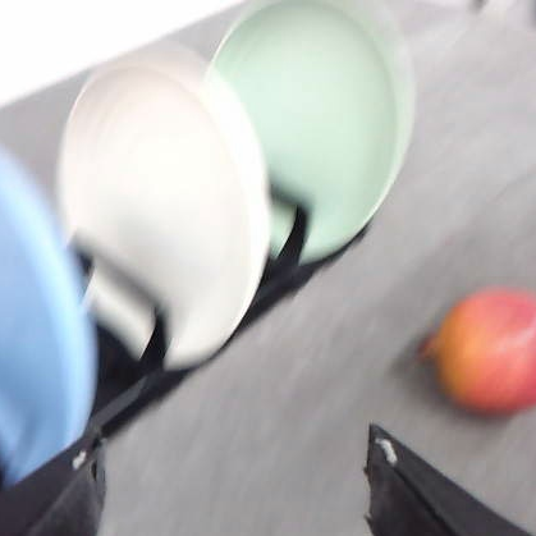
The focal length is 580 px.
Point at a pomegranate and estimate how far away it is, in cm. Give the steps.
Position in the image: (496, 351)
Edges: (468, 295), (530, 406)
Size in pixels = sqrt((530 - 468)^2 + (406 - 295)^2) = 127 px
Actual size: about 8.1 cm
Depth = focal length * actual size / size in pixels = 580 * 8.1 / 127 = 37.0 cm
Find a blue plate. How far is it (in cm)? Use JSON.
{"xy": [3, 331], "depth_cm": 39.8}
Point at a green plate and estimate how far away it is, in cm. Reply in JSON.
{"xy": [317, 69], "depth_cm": 47.4}
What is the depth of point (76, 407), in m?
0.297
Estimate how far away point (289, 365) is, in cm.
44.0
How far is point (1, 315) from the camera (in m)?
0.393
